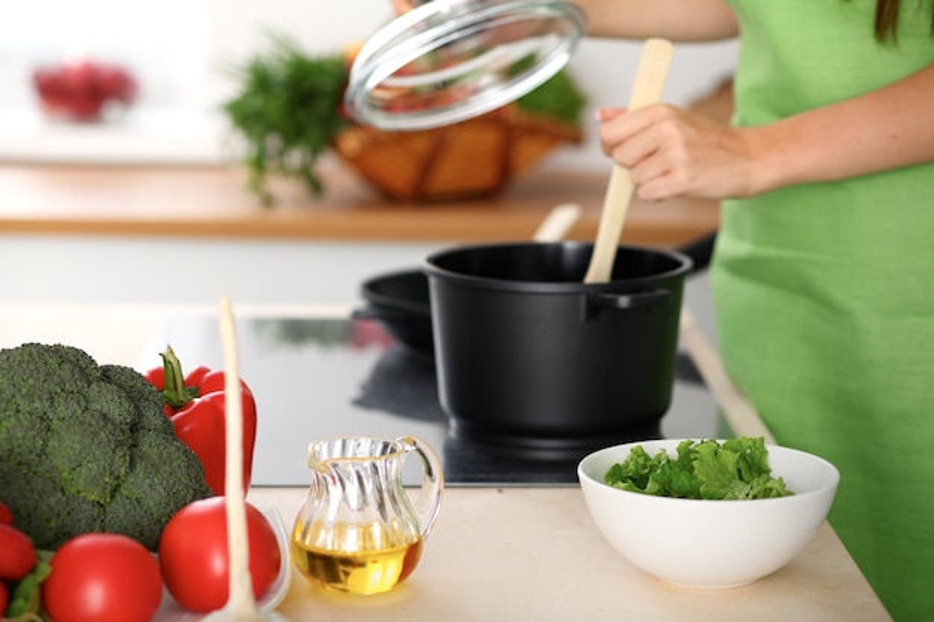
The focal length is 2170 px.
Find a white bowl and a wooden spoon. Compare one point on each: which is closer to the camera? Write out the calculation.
White bowl: pixel (709, 522), depth ~ 131.6 cm
Wooden spoon: pixel (619, 173), depth ~ 164.2 cm
Depths: 131.6 < 164.2
Closer: white bowl
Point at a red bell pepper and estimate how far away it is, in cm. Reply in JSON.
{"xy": [205, 415], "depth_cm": 140.6}
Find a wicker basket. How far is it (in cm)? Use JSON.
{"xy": [452, 154], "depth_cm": 272.5}
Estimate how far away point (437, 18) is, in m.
1.539
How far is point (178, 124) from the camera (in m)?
3.240
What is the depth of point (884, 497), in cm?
182.4
